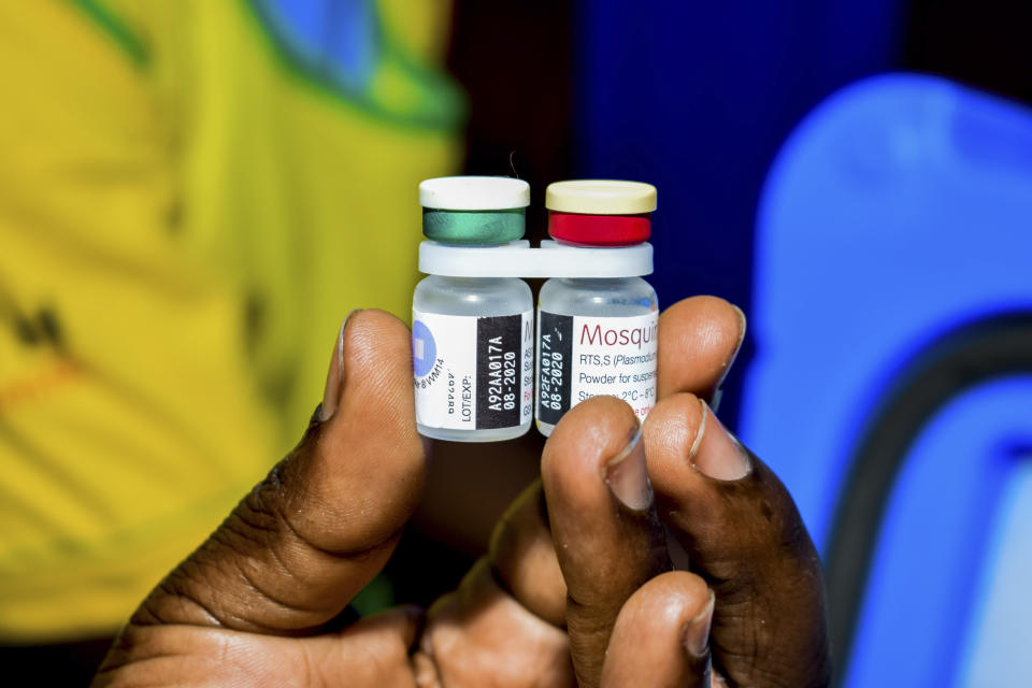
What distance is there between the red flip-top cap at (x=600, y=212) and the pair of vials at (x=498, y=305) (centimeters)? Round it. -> 2 centimeters
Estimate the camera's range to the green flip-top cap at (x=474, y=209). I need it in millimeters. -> 184 millimeters
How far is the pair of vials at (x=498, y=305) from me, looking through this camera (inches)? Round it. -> 7 inches
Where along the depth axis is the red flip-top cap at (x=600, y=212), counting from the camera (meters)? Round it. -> 0.19 meters
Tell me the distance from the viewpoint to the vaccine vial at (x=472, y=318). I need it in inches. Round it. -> 7 inches
